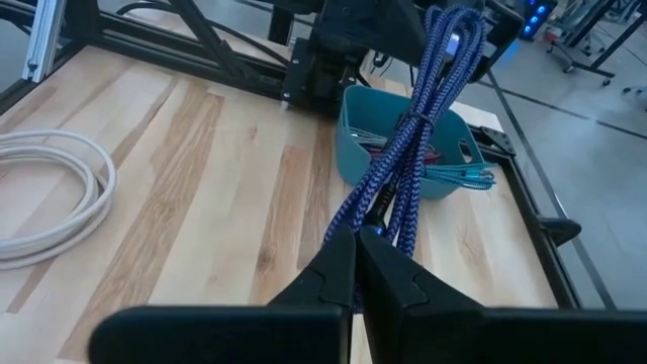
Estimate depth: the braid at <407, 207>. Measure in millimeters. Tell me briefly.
The estimated depth of the braid at <407, 207> from the camera is 122 mm.
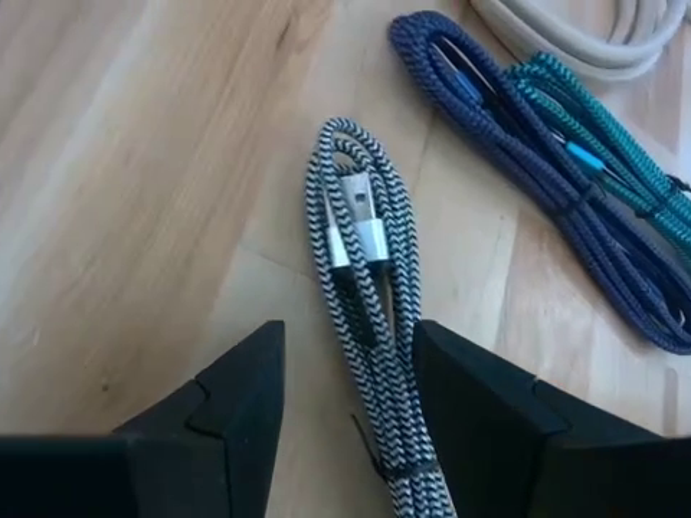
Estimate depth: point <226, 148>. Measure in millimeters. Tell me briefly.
The estimated depth of point <226, 148> from the camera is 118 mm.
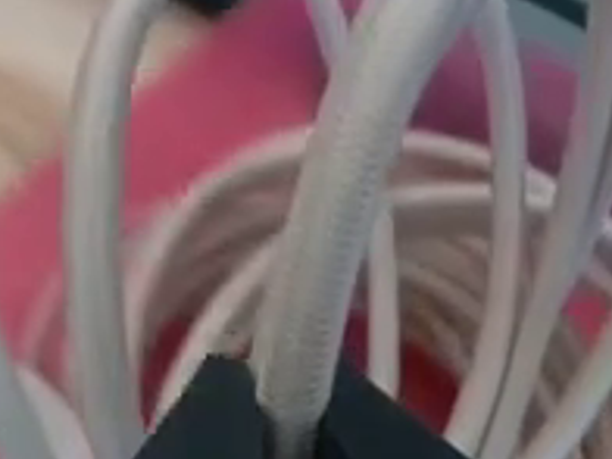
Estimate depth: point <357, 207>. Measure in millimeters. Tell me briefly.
The estimated depth of point <357, 207> from the camera is 90 mm.
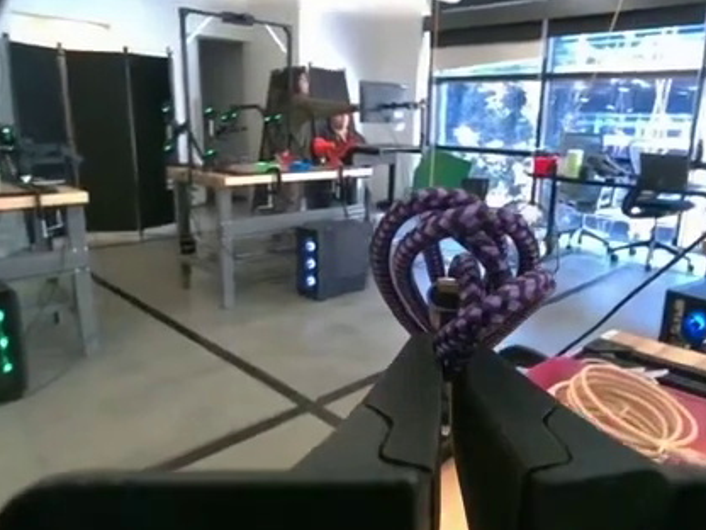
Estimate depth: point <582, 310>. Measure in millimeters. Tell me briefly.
The estimated depth of point <582, 310> from the camera is 3541 mm.
